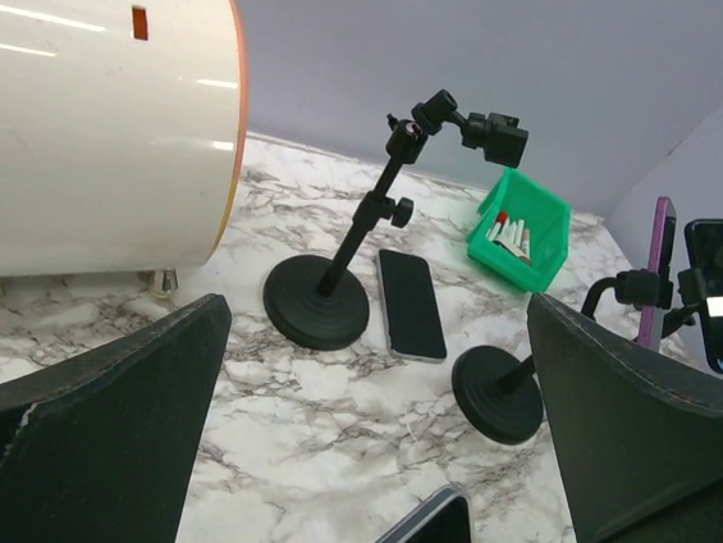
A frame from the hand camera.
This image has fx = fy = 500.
<question>If you cropped rows off the bottom of the photo one at a time, which of the purple-cased phone at column 650, row 325 or the cream cylinder at column 119, row 72 would disappear first?</question>
<answer>the purple-cased phone</answer>
<question>If the right half of the photo were blacked out, could you still see the cream cylinder at column 119, row 72?</question>
<answer>yes</answer>
<question>In a re-render with exponential distance fog, which would show stronger contrast, the purple-cased phone at column 650, row 325 or the black phone at column 440, row 518?</question>
<answer>the black phone</answer>
<question>Which side of the purple-cased phone at column 650, row 325, left or right from the camera's view, can a gripper come in from sideways with no risk of bumping the black phone at column 440, row 518?</question>
<answer>right</answer>
<question>Picture this frame reflected across its vertical center line. On which side of the purple-cased phone at column 650, row 325, left or right, does the cream cylinder at column 119, row 72 land?</question>
<answer>right</answer>
